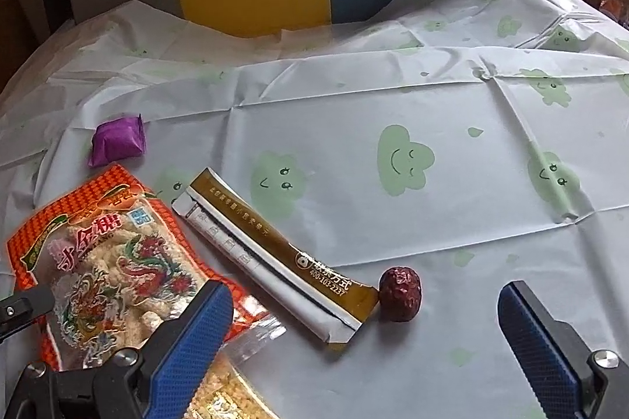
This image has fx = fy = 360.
If a scanner moves across this frame left to right, which of the purple packet at (121,138) or the dried red date gets scanned earlier?

The purple packet.

To drag the dried red date away from the purple packet at (121,138), should I pull it leftward in the picture?

No.

If the robot collected items in top-down order as shown in the photo, which of the dried red date or the purple packet at (121,138) would be collected earlier?

The purple packet.

